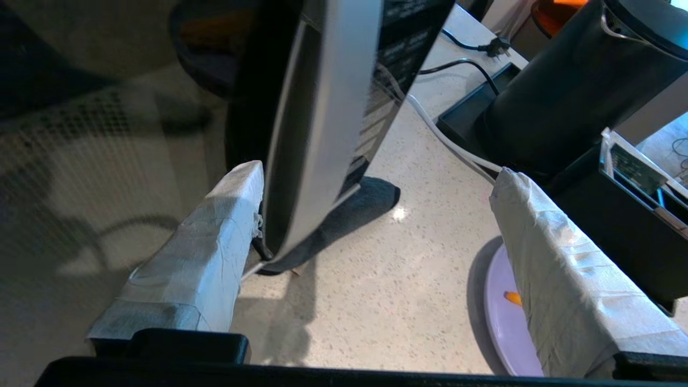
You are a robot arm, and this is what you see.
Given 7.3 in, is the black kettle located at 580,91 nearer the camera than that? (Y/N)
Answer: N.
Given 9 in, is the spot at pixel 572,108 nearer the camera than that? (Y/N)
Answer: N.
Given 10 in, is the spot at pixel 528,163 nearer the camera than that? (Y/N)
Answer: N.
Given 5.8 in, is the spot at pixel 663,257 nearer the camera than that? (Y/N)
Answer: N.
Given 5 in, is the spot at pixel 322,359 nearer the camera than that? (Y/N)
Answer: N.
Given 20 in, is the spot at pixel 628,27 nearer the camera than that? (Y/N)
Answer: Y.
